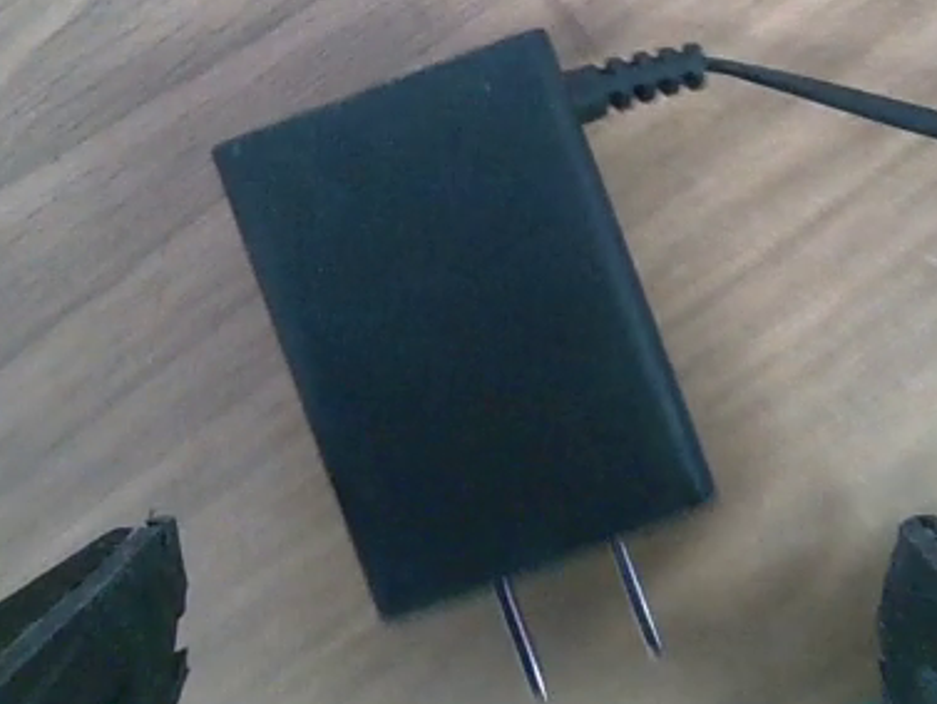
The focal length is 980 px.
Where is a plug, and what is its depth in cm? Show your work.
Position in the image: (500, 421)
Endpoints: (411, 76), (582, 548)
Apparent size = √((582 − 411)² + (548 − 76)²) = 502 px
Actual size ≈ 4.7 cm
Depth = focal length × actual size ÷ apparent size = 980 × 4.7 ÷ 502 = 9.2 cm
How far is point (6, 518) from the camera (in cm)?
12.2
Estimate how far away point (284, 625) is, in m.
0.120
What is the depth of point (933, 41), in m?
0.115
